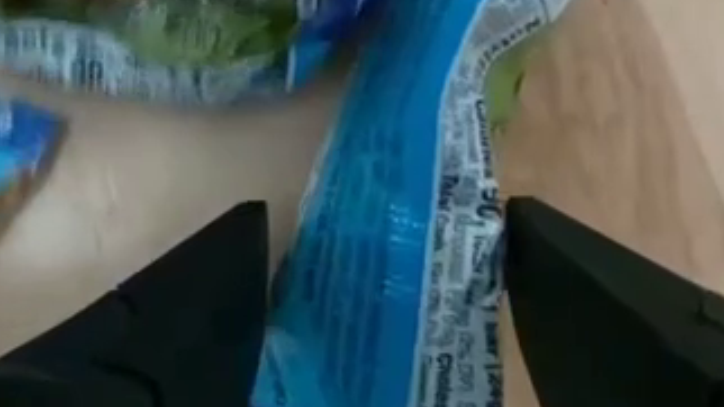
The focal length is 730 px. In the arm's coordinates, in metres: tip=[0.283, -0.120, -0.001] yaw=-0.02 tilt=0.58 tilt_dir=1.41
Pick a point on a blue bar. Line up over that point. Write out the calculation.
Blue bar: at (385, 257)
Going straight down, the gripper lands at: (391, 235)
Error right in the image ≈ -0.004 m
Error up in the image ≈ -0.003 m
Image right, in the arm's axes = (cos(yaw), sin(yaw)) = (cos(-0.02), sin(-0.02)) = (1.000, -0.020)
Image up, in the arm's axes = (-sin(yaw), cos(yaw)) = (0.020, 1.000)
Move = error right · image right + error up · image up = -0.004 · (1.000, -0.020) + (-0.003) · (0.020, 1.000) = (-0.004, -0.003) m
Target = tip + move = (0.283, -0.120) + (-0.004, -0.003) = (0.279, -0.123) m
Distance to move = √((-0.004)² + (-0.003)²) = 0.005 m
Lined up before moving (within 0.02 m)? 0.005 < 0.02, so yes
